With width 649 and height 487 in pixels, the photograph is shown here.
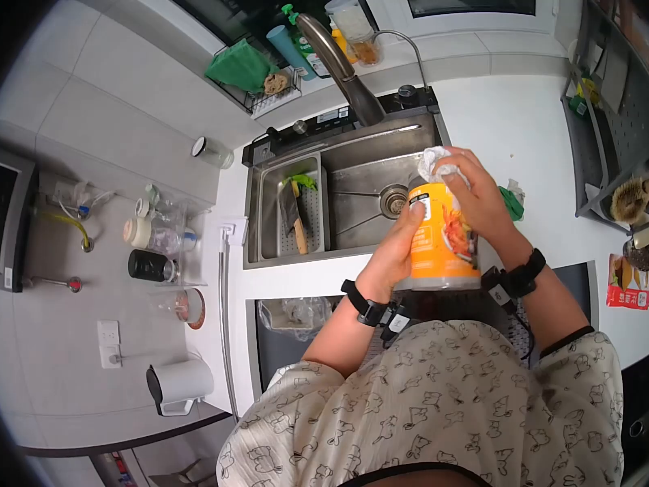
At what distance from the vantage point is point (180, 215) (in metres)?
0.811

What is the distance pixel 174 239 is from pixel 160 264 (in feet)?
0.440

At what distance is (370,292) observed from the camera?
332mm

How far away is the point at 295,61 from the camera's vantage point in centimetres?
62.1

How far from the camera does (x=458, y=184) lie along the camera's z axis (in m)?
0.260

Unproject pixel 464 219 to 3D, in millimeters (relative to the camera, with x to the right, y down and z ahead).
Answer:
(170, -30, 271)

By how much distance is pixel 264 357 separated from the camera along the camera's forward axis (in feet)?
2.703

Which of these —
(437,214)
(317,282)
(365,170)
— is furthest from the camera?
(365,170)

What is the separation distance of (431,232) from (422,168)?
83 millimetres

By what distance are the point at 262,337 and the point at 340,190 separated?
619 millimetres

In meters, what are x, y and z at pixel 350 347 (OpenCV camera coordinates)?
(0.036, 0.148, 0.333)

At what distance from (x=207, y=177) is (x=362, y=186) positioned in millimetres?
629

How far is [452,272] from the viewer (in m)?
0.273

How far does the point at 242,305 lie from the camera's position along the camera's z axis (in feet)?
2.517

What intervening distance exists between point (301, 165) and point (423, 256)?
71.5 centimetres

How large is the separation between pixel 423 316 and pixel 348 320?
1079 millimetres

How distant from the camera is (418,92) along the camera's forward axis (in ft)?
1.858

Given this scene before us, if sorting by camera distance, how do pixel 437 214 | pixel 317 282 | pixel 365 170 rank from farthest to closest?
1. pixel 365 170
2. pixel 317 282
3. pixel 437 214

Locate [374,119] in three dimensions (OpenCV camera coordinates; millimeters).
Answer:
(84, -219, 393)

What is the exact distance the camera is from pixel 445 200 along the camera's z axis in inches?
11.03

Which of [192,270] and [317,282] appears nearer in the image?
[317,282]

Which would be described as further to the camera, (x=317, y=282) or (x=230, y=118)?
(x=230, y=118)

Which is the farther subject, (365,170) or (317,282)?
(365,170)
